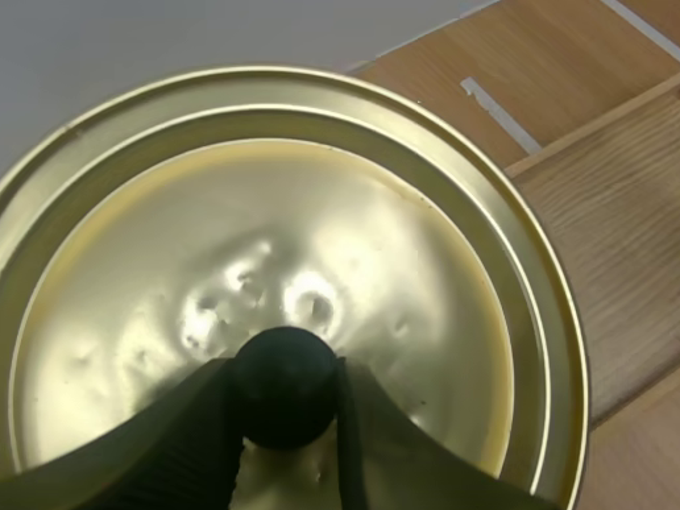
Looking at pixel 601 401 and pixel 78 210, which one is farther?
pixel 601 401

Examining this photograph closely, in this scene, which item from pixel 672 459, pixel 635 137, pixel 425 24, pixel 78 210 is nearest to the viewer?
pixel 78 210

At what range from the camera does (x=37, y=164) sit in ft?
0.467

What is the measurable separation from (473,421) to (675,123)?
33.5 cm

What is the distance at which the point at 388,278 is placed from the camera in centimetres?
15.4

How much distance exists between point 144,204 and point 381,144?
73 mm

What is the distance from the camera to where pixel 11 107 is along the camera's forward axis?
0.275 metres

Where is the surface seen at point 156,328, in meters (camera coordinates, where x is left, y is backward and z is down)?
(0.052, -0.144, 0.021)

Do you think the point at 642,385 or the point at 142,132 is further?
the point at 642,385

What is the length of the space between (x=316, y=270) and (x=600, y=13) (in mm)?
420

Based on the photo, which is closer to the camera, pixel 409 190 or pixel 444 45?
pixel 409 190

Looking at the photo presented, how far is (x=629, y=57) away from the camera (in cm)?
41.0

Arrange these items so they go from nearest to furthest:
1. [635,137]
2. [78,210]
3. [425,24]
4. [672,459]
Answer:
[78,210] → [672,459] → [635,137] → [425,24]

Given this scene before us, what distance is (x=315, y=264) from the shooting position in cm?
15.3

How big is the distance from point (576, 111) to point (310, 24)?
0.690 feet

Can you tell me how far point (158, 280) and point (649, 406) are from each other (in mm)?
259

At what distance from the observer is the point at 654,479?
0.275 meters

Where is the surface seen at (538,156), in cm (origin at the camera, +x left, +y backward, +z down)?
(-13.3, -34.1, -6.6)

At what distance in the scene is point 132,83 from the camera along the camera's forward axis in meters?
0.306

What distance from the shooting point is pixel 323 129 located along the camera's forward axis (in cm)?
15.8

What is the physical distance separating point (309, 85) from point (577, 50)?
1.142ft

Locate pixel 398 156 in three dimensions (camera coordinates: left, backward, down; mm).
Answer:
(-18, -159, -31)

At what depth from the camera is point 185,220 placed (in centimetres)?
15.0
